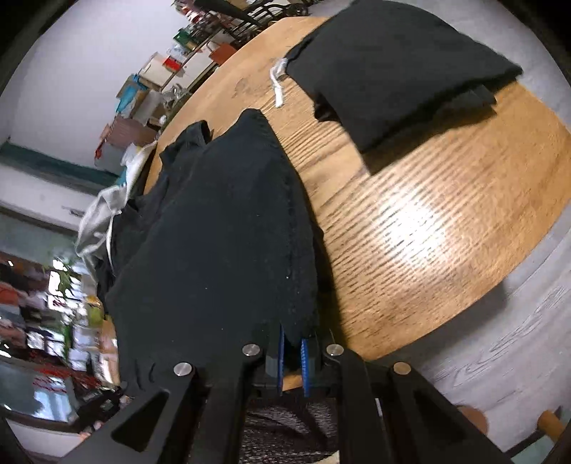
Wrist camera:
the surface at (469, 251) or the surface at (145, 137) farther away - the surface at (145, 137)
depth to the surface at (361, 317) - 0.123 m
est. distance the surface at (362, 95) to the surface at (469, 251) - 0.120 m
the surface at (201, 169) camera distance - 0.243 m
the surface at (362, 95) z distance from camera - 0.116 m
